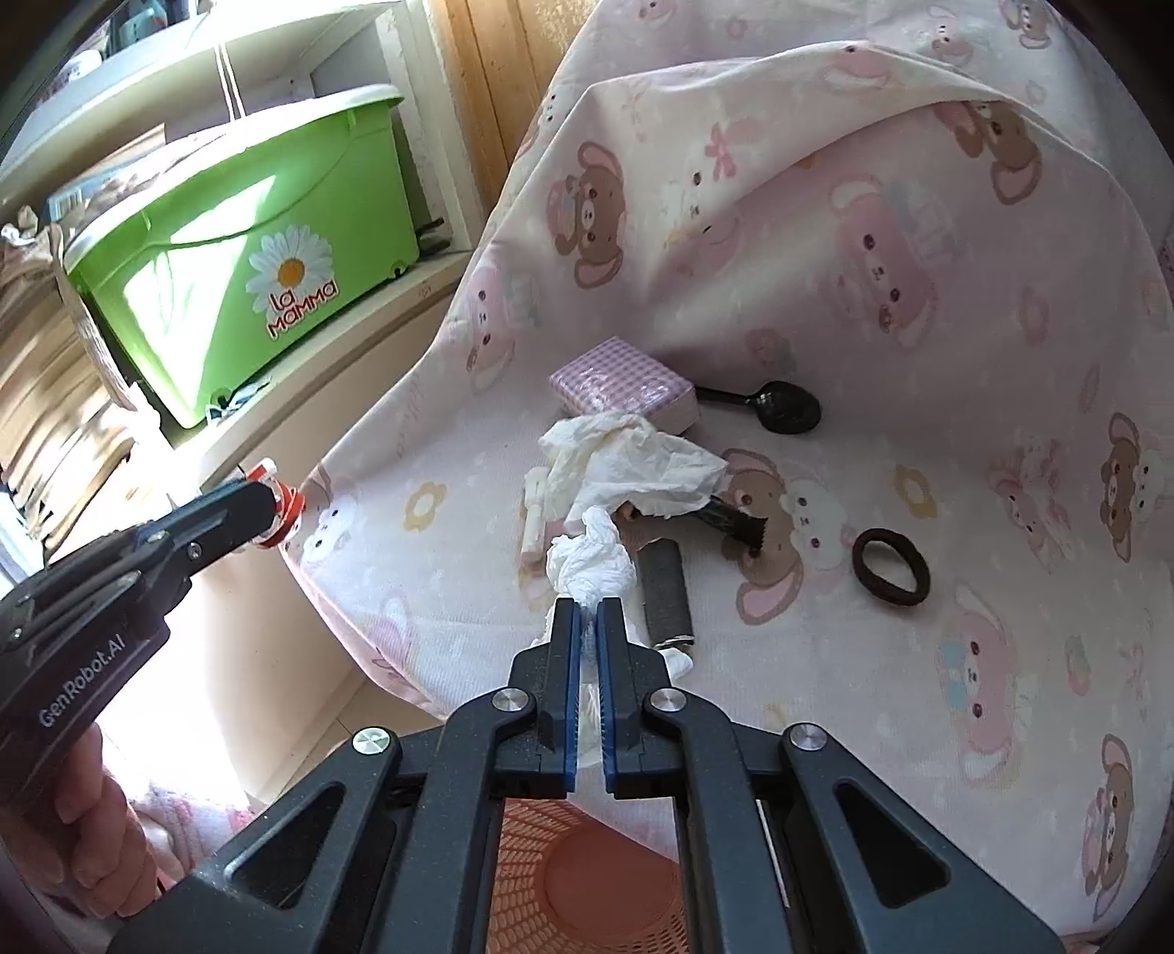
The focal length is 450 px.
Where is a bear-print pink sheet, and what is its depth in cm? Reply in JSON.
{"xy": [916, 309], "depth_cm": 15.9}
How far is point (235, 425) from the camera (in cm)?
35.0
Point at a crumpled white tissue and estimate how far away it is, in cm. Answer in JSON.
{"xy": [591, 565], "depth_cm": 14.0}
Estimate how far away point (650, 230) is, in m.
0.228
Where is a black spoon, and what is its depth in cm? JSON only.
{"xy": [777, 404], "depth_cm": 23.1}
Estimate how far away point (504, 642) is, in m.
0.178
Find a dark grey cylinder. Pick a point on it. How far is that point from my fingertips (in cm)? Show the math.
Where the fingertips would meet: pixel (590, 618), depth ≈ 12.9 cm
Dark grey cylinder: pixel (666, 595), depth ≈ 16.9 cm
Forward = object depth - fingertip depth = 16.9 - 12.9 = 4.0 cm
Right of the fingertips ≈ 3.0 cm
Down from the fingertips ≈ 0.2 cm
Total distance = √(forward² + right² + down²) = √(4.0² + 3.0² + 0.2²) = 5.0 cm
